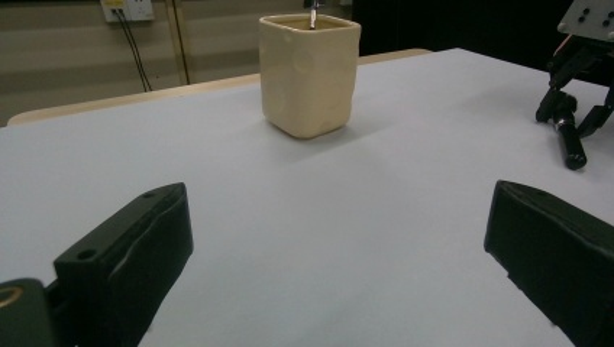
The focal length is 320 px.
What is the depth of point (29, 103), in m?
1.130
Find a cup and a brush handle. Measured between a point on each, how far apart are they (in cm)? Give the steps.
Cup: pixel (310, 80), depth ≈ 28.9 cm
Brush handle: pixel (572, 145), depth ≈ 31.9 cm
Offset across the image ≈ 27.4 cm
Depth offset = 31.9 − 28.9 = 3.0 cm
Straight-line distance = √(offset across the image² + depth offset²) = √(27.4² + 3.0²) = 27.6 cm
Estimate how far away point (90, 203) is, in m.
0.241
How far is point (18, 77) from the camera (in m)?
1.079
